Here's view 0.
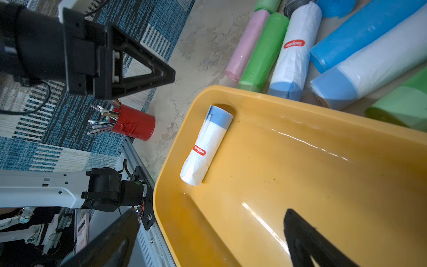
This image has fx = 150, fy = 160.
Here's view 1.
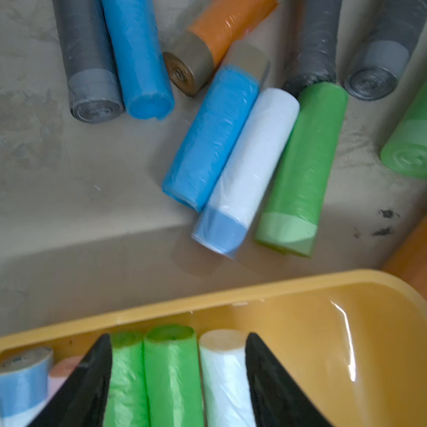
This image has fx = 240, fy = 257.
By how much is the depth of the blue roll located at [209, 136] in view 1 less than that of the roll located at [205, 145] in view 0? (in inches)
2.9 in
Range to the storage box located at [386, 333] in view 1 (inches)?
8.0 in
